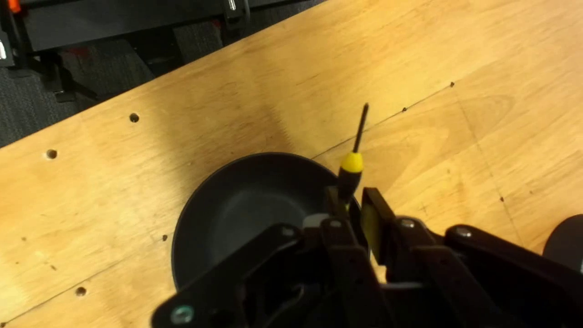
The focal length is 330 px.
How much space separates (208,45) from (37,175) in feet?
3.323

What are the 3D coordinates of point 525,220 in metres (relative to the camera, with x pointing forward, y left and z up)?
(0.416, -0.290, -0.068)

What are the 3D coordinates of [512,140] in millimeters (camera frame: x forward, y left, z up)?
(411, -270, 31)

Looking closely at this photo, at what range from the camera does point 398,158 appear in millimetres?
383

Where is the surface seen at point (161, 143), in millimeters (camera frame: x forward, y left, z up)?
(332, 131, 23)

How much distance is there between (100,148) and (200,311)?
0.293m

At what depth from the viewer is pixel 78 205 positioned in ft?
1.047

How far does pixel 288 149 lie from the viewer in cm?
35.7

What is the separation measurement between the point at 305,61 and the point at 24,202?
304 mm

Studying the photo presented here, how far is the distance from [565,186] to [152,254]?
0.501 m

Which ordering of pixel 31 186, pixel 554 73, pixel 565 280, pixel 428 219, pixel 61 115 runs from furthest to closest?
pixel 61 115 → pixel 554 73 → pixel 428 219 → pixel 31 186 → pixel 565 280

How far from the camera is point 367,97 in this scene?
0.374m

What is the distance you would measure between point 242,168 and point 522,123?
35.2 centimetres

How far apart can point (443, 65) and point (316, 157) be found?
0.187m

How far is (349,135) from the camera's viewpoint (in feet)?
1.215

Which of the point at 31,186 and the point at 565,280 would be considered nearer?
the point at 565,280

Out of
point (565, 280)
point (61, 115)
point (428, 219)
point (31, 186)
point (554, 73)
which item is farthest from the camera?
point (61, 115)

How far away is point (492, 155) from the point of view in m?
0.406

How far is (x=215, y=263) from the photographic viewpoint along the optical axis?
33.1 cm

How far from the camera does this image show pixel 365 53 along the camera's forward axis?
372 mm

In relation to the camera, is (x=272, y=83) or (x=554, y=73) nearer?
(x=272, y=83)

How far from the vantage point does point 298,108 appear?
1.176ft

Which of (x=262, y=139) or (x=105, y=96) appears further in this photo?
(x=105, y=96)
